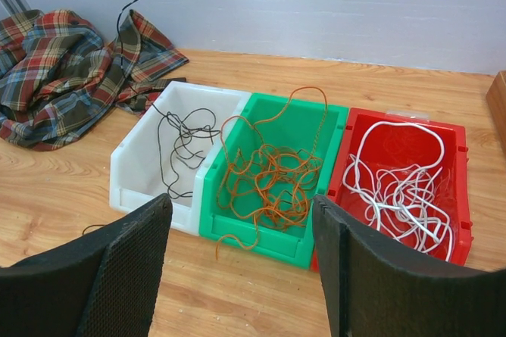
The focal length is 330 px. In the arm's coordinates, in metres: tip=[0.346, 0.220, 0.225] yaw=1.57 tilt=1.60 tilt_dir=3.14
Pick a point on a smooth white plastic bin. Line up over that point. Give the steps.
Smooth white plastic bin: pixel (136, 185)
Where the gripper would land: (274, 332)
Error right in the image ≈ -0.166 m
Error up in the image ≈ 0.165 m
Image right, in the arm's axes = (cos(yaw), sin(yaw)) = (cos(1.57), sin(1.57)) = (0.001, 1.000)
Image up, in the arm's axes = (-sin(yaw), cos(yaw)) = (-1.000, 0.001)
Move = error right * image right + error up * image up = -0.166 * (0.001, 1.000) + 0.165 * (-1.000, 0.001) = (-0.165, -0.166) m
Goal = tip + move = (0.346, 0.220) + (-0.165, -0.166) = (0.181, 0.054) m
Length of the move = sqrt((-0.165)^2 + (-0.166)^2) = 0.234 m
Lined up to begin with (within 0.02 m)? 0.234 >= 0.02, so no
